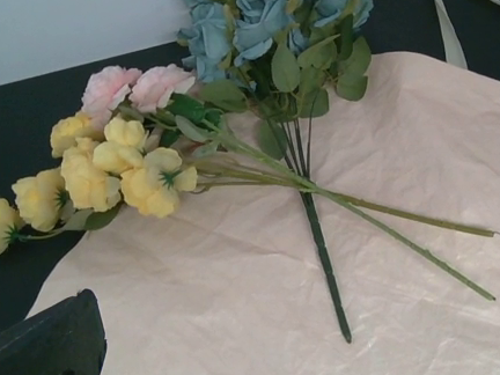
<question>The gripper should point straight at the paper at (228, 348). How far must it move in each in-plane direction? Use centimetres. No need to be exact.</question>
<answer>You point straight at the paper at (228, 348) after moving 7 cm left and 23 cm down.</answer>
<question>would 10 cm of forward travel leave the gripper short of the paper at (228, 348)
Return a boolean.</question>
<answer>true</answer>
